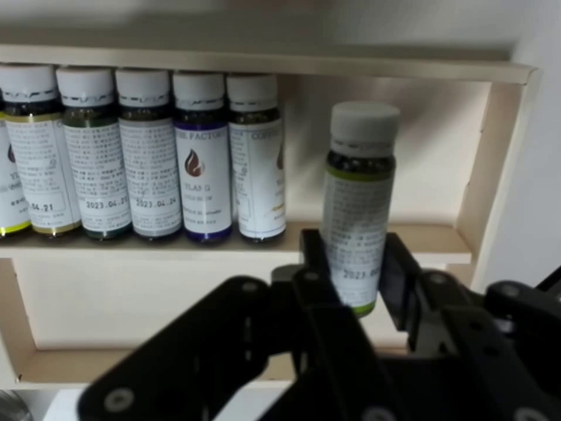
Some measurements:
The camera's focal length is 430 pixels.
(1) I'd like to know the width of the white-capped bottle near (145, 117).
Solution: Around 23 millimeters
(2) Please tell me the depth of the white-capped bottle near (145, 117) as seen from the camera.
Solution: Around 182 millimeters
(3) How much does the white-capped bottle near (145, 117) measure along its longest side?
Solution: Around 78 millimeters
